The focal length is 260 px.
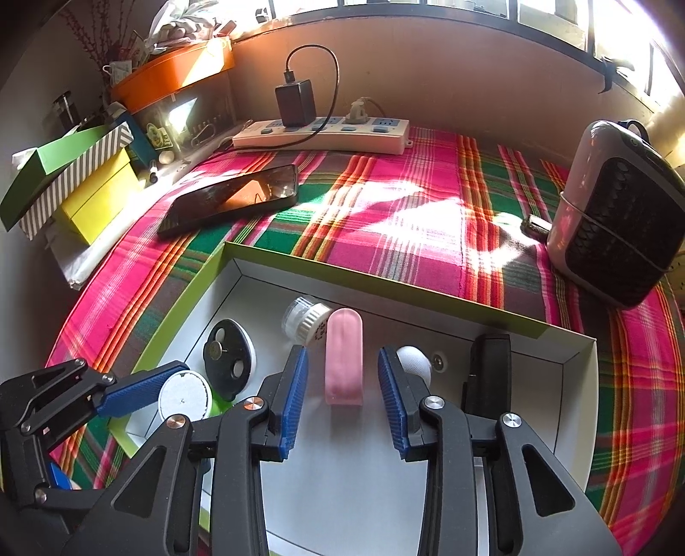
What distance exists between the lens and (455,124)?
346mm

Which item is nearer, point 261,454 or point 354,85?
point 261,454

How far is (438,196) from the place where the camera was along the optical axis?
0.230 metres

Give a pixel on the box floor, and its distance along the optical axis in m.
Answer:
(368, 479), 0.105 m

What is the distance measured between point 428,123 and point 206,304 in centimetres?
42.6

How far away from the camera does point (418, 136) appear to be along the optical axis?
326mm

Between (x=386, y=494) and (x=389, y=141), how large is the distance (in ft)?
1.077

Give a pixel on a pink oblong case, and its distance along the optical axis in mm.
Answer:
(344, 361), 121 mm

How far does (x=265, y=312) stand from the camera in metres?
0.169

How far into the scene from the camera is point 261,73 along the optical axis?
38.2 cm

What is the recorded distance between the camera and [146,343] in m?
0.165

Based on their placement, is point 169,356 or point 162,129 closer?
point 169,356

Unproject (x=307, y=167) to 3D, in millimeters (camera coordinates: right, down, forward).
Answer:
(-40, -142, 289)

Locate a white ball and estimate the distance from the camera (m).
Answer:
[415,361], 0.116 m

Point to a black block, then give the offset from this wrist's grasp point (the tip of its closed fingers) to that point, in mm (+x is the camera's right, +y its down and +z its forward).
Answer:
(488, 372), offset (68, 4, -24)

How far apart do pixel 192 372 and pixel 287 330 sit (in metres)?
0.056

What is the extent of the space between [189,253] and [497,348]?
0.251 meters

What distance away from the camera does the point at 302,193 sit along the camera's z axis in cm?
25.1

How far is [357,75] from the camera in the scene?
0.344 meters

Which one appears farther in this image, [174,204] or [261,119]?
[261,119]

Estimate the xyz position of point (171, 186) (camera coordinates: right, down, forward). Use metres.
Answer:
(-0.267, -0.158, 0.331)

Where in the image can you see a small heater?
(620, 214)
